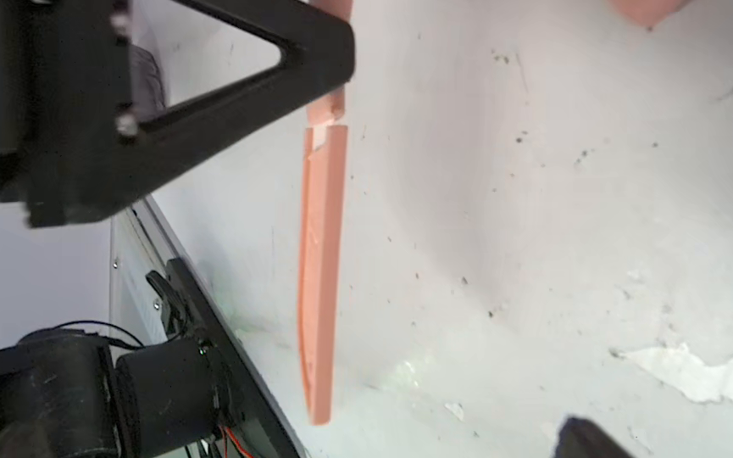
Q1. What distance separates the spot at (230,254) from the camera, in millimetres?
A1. Approximately 367 millimetres

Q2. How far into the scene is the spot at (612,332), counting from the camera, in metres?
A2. Approximately 0.168 metres

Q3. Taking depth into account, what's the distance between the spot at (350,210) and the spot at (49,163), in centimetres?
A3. Approximately 15.0 centimetres

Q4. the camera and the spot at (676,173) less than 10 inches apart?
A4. Yes

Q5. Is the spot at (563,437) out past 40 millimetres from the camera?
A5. Yes

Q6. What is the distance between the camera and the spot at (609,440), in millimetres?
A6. Approximately 95 millimetres

